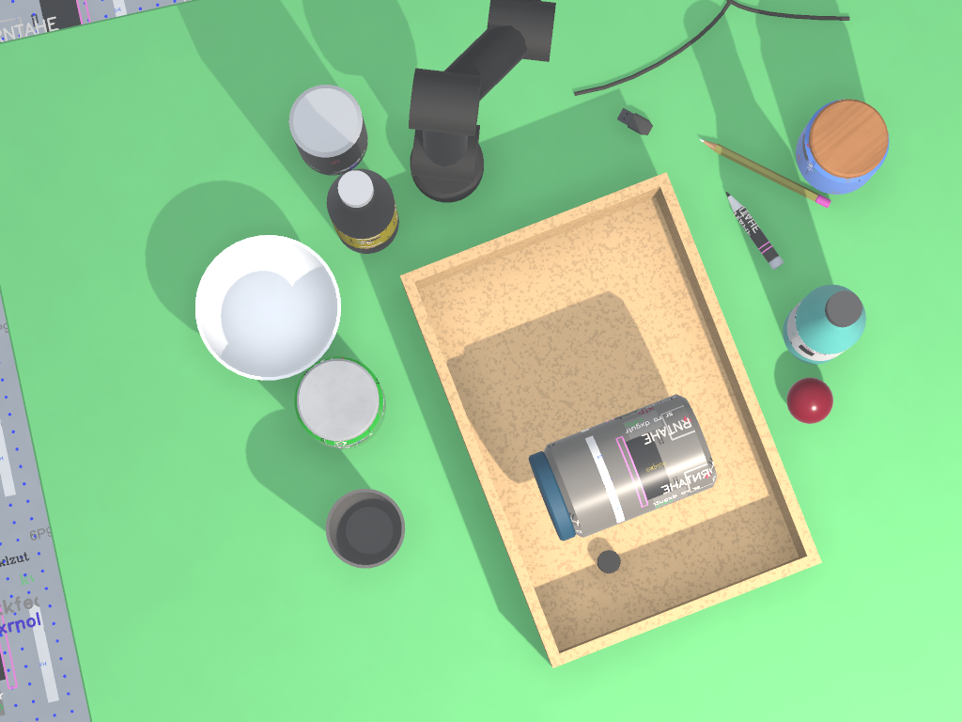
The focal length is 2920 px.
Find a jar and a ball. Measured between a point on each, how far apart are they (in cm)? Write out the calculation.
Jar: at (624, 468), depth ≈ 257.9 cm
Ball: at (810, 400), depth ≈ 267.1 cm
Gap across the image ≈ 18.4 cm
Depth gap = 267.1 − 257.9 = 9.2 cm
Total distance = √(gap across the image² + depth gap²) = √(18.4² + 9.2²) = 20.6 cm
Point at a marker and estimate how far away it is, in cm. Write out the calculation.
Position in the image: (755, 233)
Opposite edges: (726, 191), (778, 266)
Span in pixels = √((778 − 726)² + (266 − 191)²) = 91 px
True span ≈ 8.5 cm
Depth = focal length × true span ÷ span in pixels = 2920 × 8.5 ÷ 91 = 272.7 cm
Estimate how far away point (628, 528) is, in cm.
270.2
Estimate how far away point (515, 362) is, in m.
2.715
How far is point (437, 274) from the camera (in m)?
2.664
